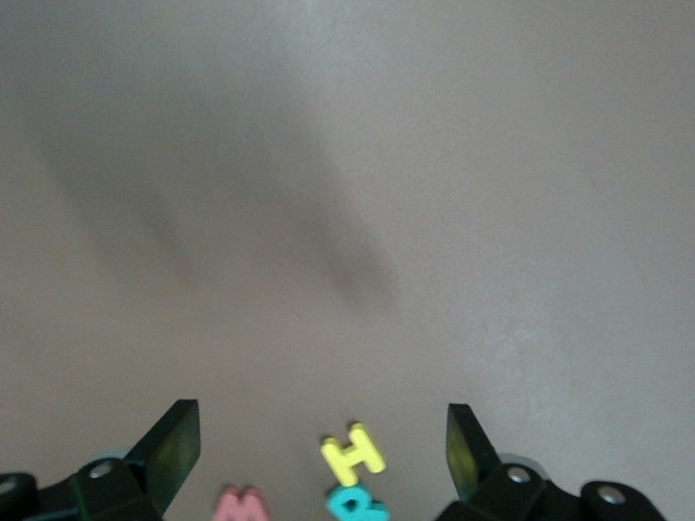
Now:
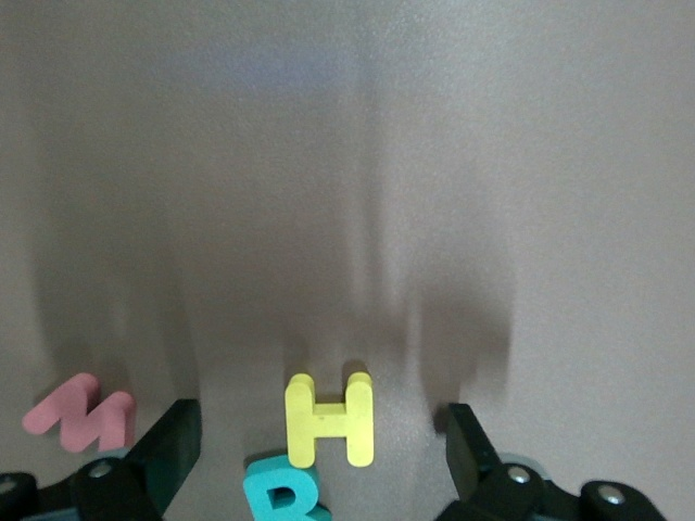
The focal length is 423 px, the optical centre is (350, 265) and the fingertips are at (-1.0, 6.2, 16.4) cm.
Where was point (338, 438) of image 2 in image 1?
[360, 463]
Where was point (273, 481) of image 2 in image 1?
[342, 498]
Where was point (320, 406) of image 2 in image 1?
[345, 450]
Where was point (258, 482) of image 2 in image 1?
[335, 502]
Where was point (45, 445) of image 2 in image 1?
out of view
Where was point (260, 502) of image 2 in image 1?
[341, 511]
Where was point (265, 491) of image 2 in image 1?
[341, 505]
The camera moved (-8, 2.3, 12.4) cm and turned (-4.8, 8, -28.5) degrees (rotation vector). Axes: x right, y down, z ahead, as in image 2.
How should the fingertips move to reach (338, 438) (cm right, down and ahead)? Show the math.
Same point in image 1: (360, 463)
Lens distortion: small
Without the rotation = (360, 463) rotated by (4.8, -8, 28.5) degrees = (217, 393)
Shift in x = 217 - 338 = -121 px
Pixels from centre = 217 - 350 = -133 px
Depth = (focal length * move right - pixels from centre * move ahead) / shift = (423 * (-8) - (-133) * 12.4) / (-121) = (-3384 - (-1649.2)) / (-121) = -1734.8 / (-121) = 14.3 cm
Right of the camera = (x - centre x) * depth / focal length = (338 - 350) * 14.3 / 423 = -0.4 cm
Down from the camera = (y - centre y) * depth / focal length = (438 - 265) * 14.3 / 423 = 5.8 cm
From the fingertips = (right, down, depth) - fingertips = (-0.4, 5.8, 14.3) - (-1.0, 6.2, 16.4) = (0.6, -0.4, -2.1) cm
Would the fingertips close on that exact spot? yes
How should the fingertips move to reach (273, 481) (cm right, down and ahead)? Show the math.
Same point in image 1: (342, 498)
Lens distortion: small
Without the rotation = (342, 498) rotated by (4.8, -8, 28.5) degrees = (185, 416)
Shift in x = 185 - 273 = -88 px
Pixels from centre = 185 - 350 = -165 px
Depth = (focal length * move right - pixels from centre * move ahead) / shift = (423 * (-8) - (-165) * 12.4) / (-88) = (-3384 - (-2046)) / (-88) = -1338 / (-88) = 15.2 cm
Right of the camera = (x - centre x) * depth / focal length = (273 - 350) * 15.2 / 423 = -2.8 cm
Down from the camera = (y - centre y) * depth / focal length = (481 - 265) * 15.2 / 423 = 7.8 cm
From the fingertips = (right, down, depth) - fingertips = (-2.8, 7.8, 15.2) - (-1.0, 6.2, 16.4) = (-1.8, 1.6, -1.2) cm
Would the fingertips close on that exact spot? maybe
